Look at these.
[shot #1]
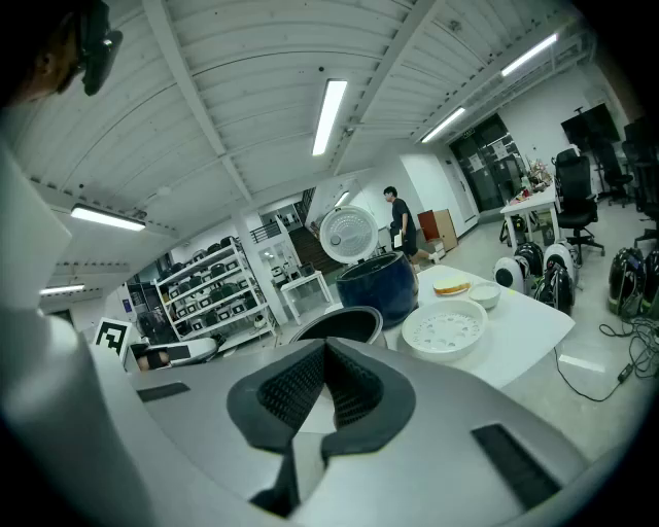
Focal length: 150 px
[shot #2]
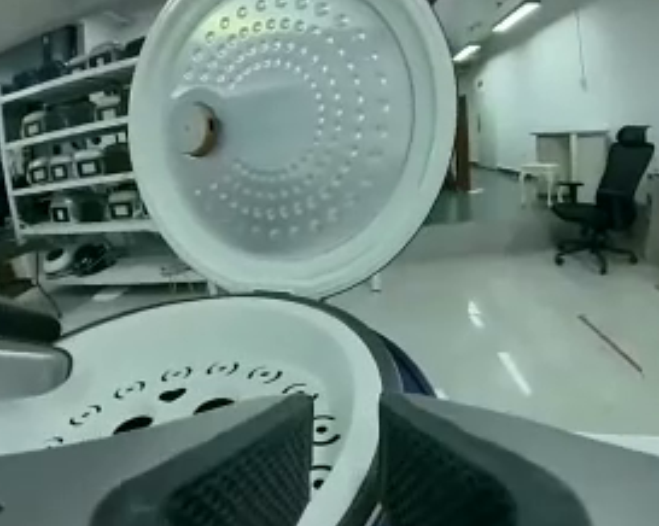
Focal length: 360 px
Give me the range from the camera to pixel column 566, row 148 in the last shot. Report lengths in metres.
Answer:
~3.18 meters
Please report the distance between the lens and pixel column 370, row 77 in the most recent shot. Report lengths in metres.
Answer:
~0.22 meters
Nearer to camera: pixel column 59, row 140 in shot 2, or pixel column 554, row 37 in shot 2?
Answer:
pixel column 59, row 140 in shot 2
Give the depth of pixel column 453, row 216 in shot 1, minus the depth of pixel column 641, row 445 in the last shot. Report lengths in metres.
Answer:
2.78 meters
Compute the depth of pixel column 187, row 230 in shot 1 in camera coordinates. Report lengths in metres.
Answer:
~2.72 meters
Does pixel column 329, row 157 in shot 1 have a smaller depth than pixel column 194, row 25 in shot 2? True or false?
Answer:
false
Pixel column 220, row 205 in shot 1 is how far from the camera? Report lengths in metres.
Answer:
~2.80 meters
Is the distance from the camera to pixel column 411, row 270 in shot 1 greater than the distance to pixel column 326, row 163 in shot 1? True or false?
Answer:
false
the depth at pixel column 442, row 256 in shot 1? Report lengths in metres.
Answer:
~2.73 meters
